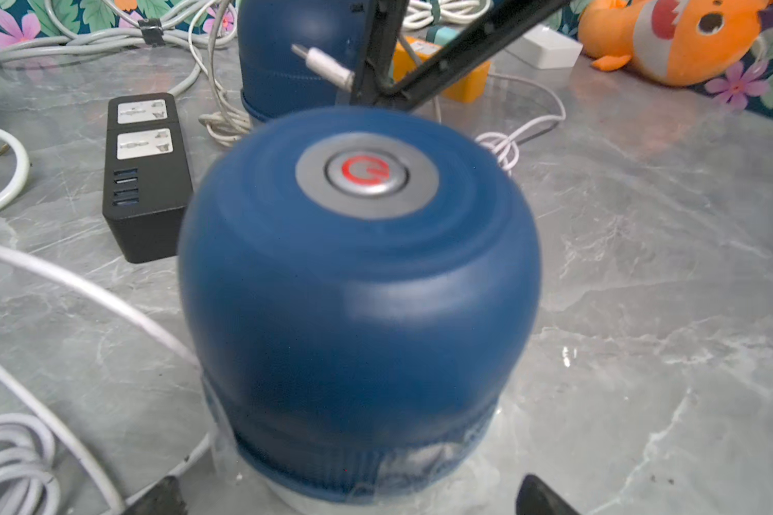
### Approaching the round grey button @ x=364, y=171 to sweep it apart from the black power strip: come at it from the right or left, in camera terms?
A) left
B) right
A

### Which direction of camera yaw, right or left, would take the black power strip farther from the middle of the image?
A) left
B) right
B

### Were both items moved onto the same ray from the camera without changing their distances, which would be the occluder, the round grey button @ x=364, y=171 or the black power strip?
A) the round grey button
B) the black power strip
A

